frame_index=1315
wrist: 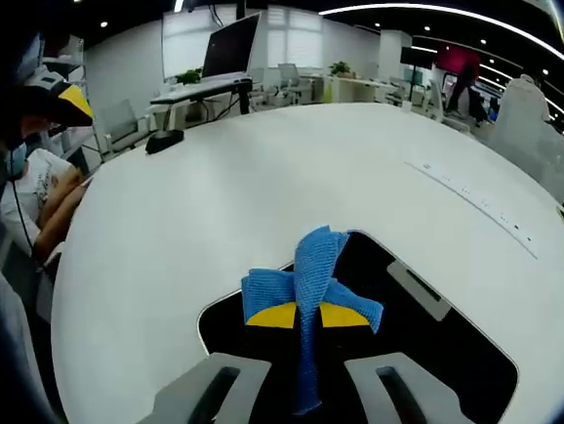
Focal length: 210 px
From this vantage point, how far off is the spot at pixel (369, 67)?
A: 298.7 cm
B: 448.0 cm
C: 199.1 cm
B
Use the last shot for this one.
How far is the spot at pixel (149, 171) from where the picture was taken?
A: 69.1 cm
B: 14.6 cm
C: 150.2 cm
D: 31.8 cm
D
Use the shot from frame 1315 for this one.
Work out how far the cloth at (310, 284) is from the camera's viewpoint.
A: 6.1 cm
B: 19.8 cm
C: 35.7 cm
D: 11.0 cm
D
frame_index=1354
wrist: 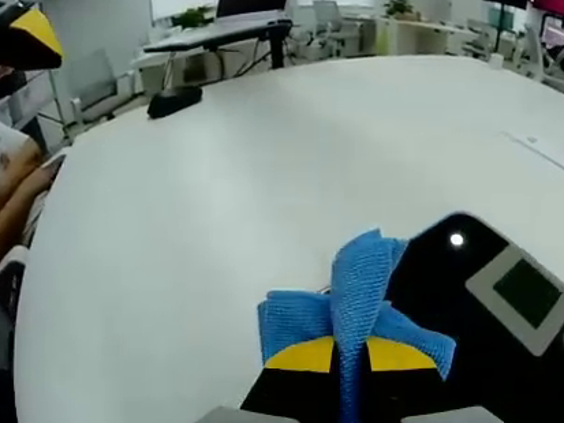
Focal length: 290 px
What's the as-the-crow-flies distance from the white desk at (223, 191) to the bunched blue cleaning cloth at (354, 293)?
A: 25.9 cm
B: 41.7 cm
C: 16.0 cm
C
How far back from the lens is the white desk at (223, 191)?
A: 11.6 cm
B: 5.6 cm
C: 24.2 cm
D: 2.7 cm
C
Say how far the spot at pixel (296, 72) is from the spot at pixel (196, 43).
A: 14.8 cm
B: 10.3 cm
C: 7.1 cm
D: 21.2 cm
D
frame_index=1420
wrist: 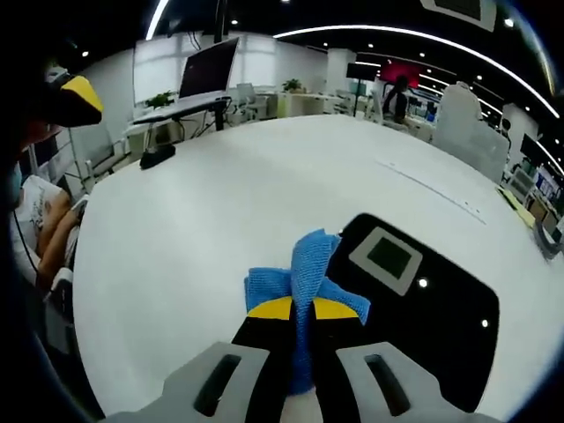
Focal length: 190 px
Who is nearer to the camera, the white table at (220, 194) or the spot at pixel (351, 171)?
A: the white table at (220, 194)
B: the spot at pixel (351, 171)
A
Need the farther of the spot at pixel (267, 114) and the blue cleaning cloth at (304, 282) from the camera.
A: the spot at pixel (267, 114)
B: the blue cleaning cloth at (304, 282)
A
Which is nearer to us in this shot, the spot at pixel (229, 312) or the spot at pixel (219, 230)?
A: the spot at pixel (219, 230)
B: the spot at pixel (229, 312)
B
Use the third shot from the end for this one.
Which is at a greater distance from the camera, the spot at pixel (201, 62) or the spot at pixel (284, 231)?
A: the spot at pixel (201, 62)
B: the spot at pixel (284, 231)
A
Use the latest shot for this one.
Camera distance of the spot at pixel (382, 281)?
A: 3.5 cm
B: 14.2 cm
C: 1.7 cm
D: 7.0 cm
B
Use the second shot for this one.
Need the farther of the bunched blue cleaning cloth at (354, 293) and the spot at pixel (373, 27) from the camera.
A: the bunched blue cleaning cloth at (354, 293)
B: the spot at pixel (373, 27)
B
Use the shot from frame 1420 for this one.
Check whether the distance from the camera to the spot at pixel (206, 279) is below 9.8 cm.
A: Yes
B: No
B
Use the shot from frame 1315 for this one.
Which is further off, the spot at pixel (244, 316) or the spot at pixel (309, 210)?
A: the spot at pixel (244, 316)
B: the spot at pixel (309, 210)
B
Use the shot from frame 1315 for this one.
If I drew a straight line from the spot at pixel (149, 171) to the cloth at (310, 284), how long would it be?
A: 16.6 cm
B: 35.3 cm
B
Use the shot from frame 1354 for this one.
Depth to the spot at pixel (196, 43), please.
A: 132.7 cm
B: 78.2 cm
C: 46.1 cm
C
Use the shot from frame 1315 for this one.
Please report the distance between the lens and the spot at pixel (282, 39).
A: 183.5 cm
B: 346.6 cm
B
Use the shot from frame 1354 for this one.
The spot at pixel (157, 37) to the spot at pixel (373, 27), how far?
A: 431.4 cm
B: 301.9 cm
B
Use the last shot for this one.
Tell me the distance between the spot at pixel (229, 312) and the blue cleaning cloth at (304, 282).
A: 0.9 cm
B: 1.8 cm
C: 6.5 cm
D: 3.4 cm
C
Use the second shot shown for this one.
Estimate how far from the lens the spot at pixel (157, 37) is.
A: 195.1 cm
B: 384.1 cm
A
